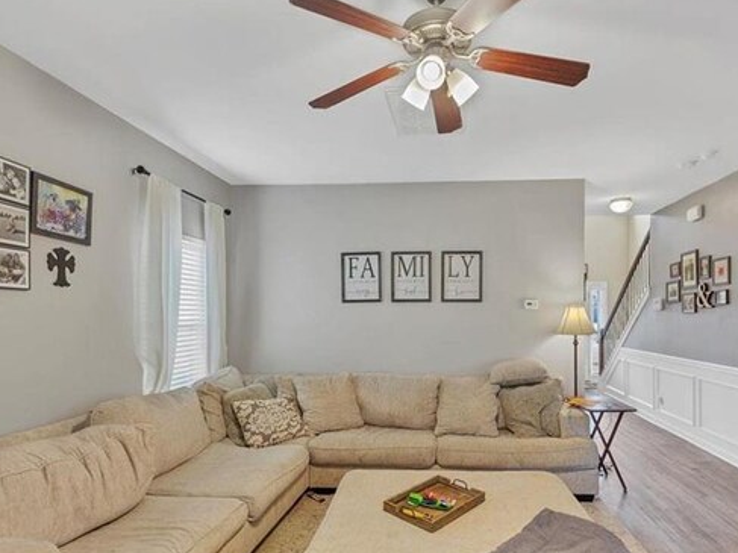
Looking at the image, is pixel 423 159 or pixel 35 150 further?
pixel 423 159

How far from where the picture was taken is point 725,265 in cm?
392

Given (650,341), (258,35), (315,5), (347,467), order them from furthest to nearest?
(650,341), (347,467), (258,35), (315,5)

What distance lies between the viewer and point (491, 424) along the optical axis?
3.35 metres

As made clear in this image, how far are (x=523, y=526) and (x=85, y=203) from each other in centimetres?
300

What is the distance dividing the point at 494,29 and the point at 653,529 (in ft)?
10.1

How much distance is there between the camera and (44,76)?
261cm

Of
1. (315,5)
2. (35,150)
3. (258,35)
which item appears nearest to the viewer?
(315,5)

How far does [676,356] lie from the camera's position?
184 inches

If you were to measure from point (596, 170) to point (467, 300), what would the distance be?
1668 mm

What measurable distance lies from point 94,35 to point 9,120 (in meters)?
0.63

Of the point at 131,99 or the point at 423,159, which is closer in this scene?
the point at 131,99

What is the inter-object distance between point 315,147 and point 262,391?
2011 millimetres

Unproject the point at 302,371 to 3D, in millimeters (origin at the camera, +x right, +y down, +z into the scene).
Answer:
(-651, 966, 4534)

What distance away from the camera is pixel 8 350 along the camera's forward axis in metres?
2.34

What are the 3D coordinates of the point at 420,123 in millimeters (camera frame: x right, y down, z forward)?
(333, -951, 2798)

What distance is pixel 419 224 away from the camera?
4.44 m

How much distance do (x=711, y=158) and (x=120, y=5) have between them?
4.12 metres

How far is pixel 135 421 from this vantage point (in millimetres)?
2661

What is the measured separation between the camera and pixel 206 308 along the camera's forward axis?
165 inches

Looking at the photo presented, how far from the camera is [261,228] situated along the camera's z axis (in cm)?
469

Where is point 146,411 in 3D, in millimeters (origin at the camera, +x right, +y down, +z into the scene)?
(-1311, 809, 2770)
